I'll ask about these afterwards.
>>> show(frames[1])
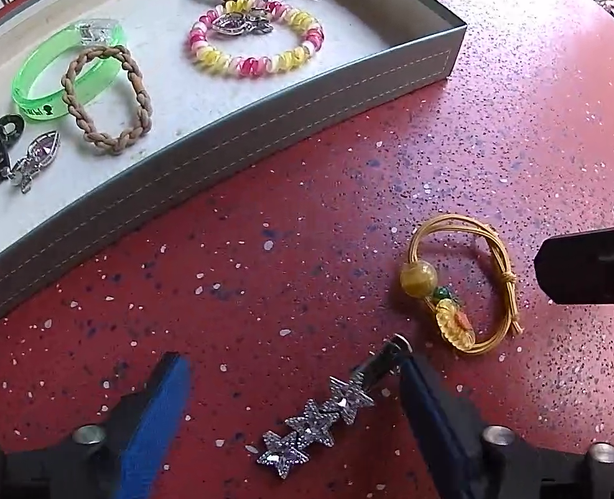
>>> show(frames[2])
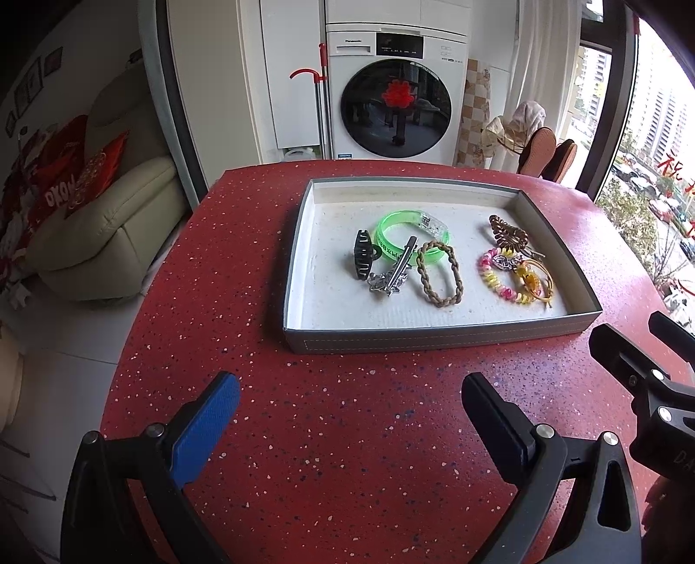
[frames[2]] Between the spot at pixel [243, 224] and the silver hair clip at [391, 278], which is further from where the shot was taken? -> The spot at pixel [243, 224]
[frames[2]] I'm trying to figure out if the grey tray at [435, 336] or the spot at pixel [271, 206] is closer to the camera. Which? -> The grey tray at [435, 336]
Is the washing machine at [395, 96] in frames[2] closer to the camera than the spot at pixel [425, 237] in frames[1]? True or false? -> False
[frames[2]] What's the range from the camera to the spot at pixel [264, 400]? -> 6.9 inches
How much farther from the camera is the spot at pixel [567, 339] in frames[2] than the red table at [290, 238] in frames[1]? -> 2.0 inches
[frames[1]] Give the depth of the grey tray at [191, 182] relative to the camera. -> 5.4 inches
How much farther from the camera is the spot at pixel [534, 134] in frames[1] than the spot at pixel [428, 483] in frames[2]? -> 1.3 inches
